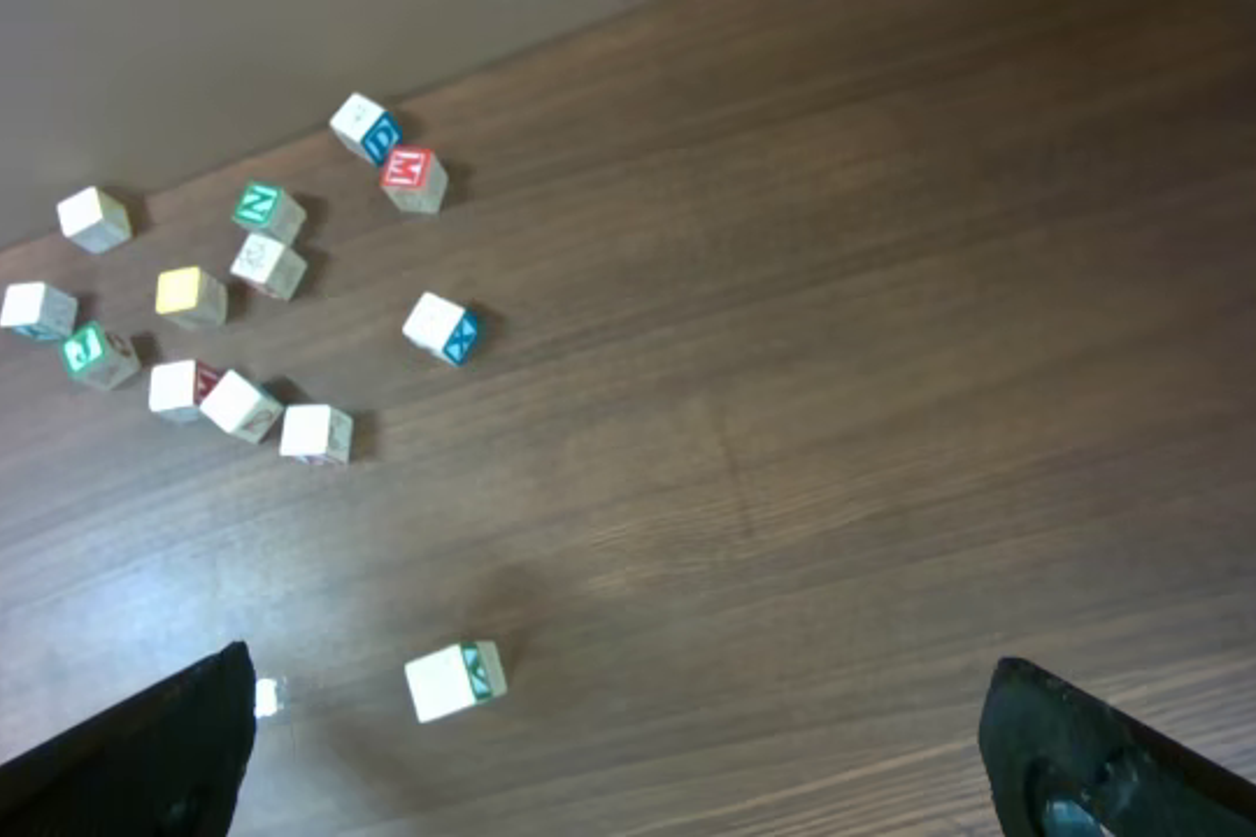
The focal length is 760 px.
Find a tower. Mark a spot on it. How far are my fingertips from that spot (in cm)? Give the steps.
Where the fingertips would meet: at (616, 694), depth: about 9.5 cm
Tower: at (454, 682), depth: about 36.8 cm
Ahead = object depth - fingertip depth = 36.8 - 9.5 = 27.3 cm
Right of the fingertips: about -8.0 cm
Down from the fingertips: about 9.5 cm
Straight-line distance = sqrt(ahead^2 + right^2 + down^2) = sqrt(27.3^2 + (-8.0)^2 + 9.5^2) = 30.0 cm
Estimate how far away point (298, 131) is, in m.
0.559
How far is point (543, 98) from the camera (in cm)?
53.4
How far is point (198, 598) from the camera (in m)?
0.467
